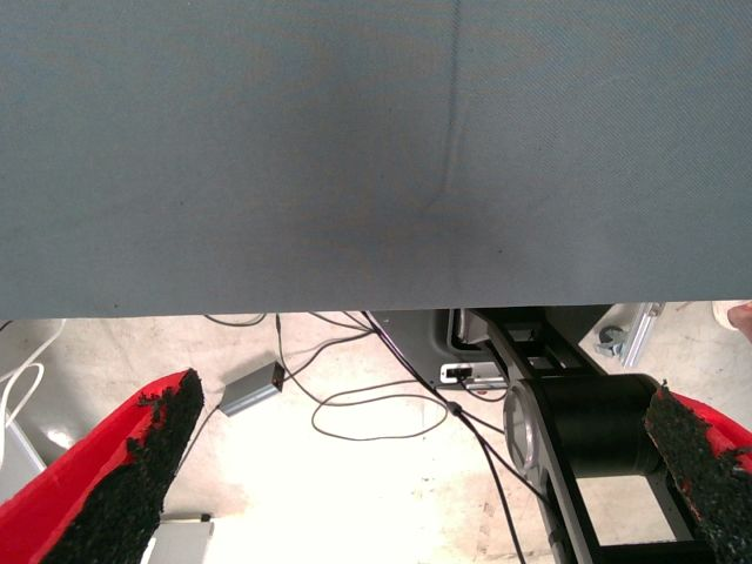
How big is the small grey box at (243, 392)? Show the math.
Physical size ≈ 22.1 cm
Edges: (218, 406), (283, 373)
Apparent size = √((283 - 218)² + (406 - 373)²) = 73 px
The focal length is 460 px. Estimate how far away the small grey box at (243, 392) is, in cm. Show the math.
Distance = focal length × physical size / apparent size = 460 × 22.1 / 73 = 139.3 cm
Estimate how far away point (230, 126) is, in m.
0.197
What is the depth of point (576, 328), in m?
0.938
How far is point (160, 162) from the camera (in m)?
0.204
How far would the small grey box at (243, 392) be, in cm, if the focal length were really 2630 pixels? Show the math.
Distance = focal length × physical size / apparent size = 2630 × 22.1 / 73 = 796.2 cm
